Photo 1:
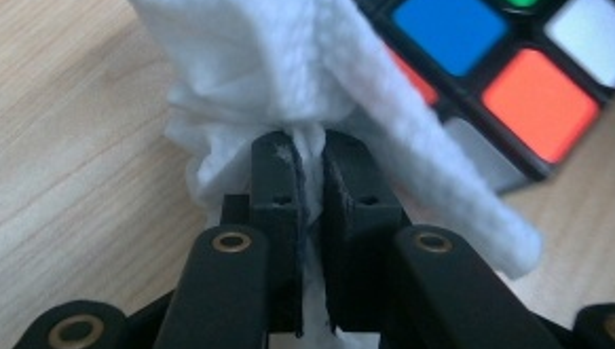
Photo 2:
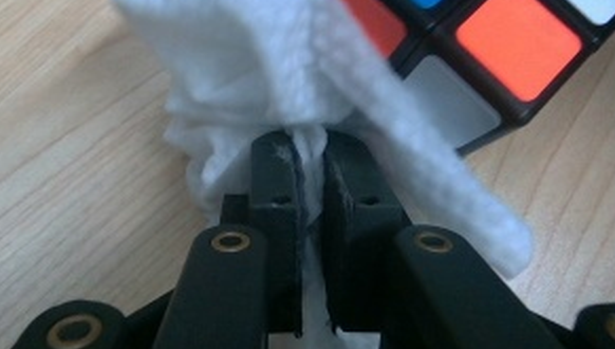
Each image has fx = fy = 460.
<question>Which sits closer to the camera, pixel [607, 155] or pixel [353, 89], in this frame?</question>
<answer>Pixel [353, 89].</answer>
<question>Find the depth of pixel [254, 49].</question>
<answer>3.0 inches.</answer>
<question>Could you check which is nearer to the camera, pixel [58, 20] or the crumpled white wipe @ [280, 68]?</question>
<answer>The crumpled white wipe @ [280, 68].</answer>
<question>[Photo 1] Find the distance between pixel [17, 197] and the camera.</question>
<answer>4.2 inches.</answer>
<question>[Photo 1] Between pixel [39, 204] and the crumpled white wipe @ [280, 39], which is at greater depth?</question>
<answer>Pixel [39, 204].</answer>
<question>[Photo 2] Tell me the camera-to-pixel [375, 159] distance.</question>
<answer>3.5 inches.</answer>
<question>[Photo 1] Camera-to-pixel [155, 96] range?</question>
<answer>4.7 inches.</answer>
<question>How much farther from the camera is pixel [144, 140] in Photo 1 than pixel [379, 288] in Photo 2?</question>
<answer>1.7 inches.</answer>
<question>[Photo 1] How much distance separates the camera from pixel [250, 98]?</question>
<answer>3.4 inches.</answer>
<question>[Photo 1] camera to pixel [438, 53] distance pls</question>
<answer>3.0 inches.</answer>
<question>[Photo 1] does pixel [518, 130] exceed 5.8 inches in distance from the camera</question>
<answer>No.</answer>
